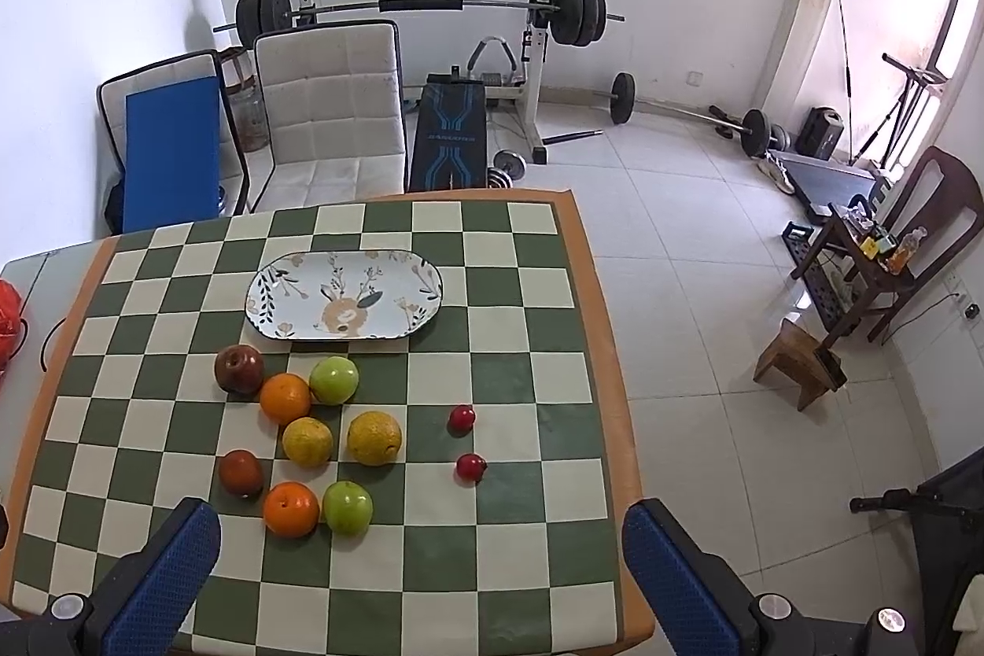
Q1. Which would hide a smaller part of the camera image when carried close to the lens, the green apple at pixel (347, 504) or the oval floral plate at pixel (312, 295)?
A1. the green apple

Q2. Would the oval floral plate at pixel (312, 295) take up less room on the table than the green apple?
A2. no

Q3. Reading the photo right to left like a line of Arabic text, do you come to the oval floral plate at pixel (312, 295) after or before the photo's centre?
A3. after

